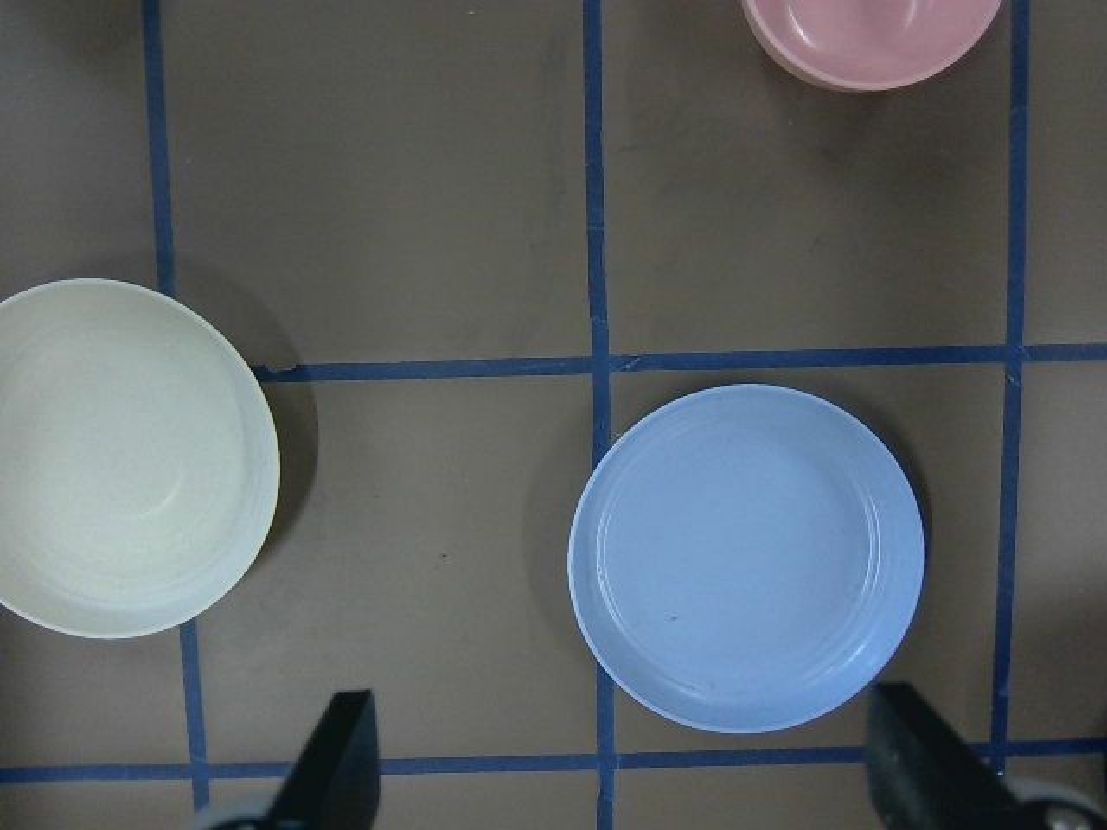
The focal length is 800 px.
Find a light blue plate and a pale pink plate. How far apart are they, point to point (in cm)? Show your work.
Light blue plate: pixel (748, 536), depth ≈ 47.1 cm
Pale pink plate: pixel (839, 44), depth ≈ 43.9 cm
Gap in the image plane ≈ 27.8 cm
Depth gap = 47.1 - 43.9 = 3.2 cm
Distance = √(gap in the image plane² + depth gap²) = √(27.8² + 3.2²) = 28.0 cm
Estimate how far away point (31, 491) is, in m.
0.465
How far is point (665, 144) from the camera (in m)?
0.453
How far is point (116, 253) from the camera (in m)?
0.460
